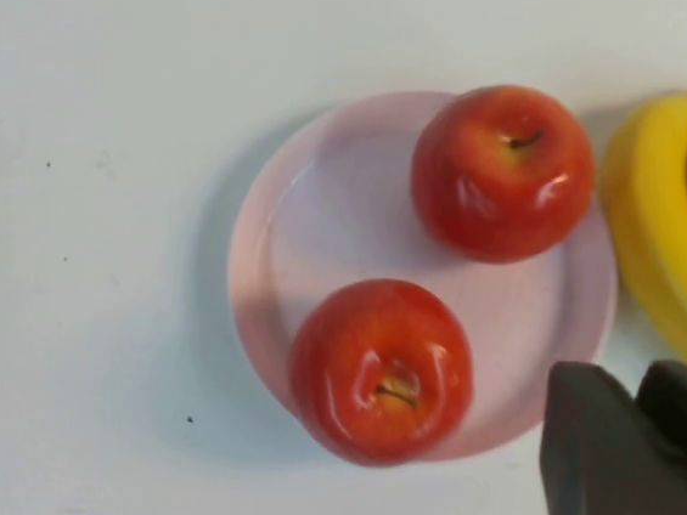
Need to know how much deeper the spot at pixel (161, 67) is than the bananas at pixel (675, 231). (in centimeters)
7.6 cm.
Depth reading at the spot at pixel (401, 333)? (in centimeters)
28.6 cm.
Estimate the distance that separates the bananas at pixel (675, 231) and the spot at pixel (448, 115). (in centimeters)
11.5 cm.
quick check: the spot at pixel (448, 115) or the spot at pixel (31, 343) closer to cam?
The spot at pixel (448, 115).
Has the spot at pixel (381, 4) got more than 20 cm of space between it and the camera? Yes or no?
Yes.
How far does the spot at pixel (316, 254) sit from the spot at pixel (401, 333)? (in centimeters)
10.1 cm.
I'd like the distance from the camera to the spot at pixel (316, 254). (in centimeters)
37.5 cm.
